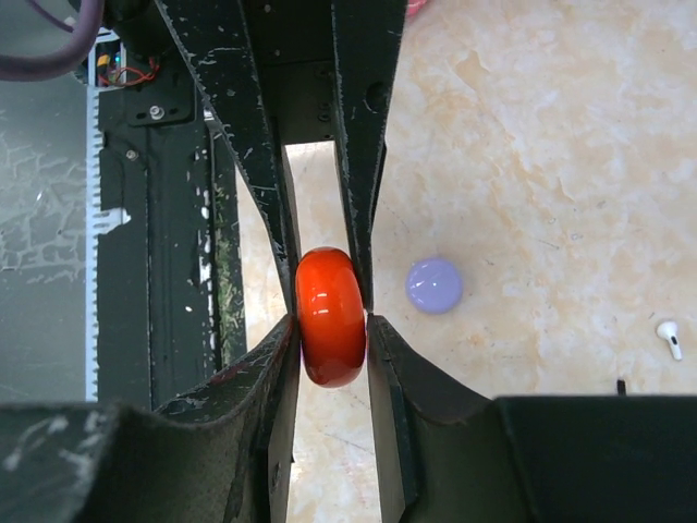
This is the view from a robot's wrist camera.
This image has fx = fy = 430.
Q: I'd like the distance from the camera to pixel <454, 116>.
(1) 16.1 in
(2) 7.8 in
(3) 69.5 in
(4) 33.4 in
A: (1)
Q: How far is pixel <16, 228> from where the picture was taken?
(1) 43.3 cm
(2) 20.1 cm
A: (1)
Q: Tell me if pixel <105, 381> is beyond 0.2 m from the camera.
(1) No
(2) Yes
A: (2)
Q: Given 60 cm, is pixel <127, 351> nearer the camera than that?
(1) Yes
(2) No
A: (1)
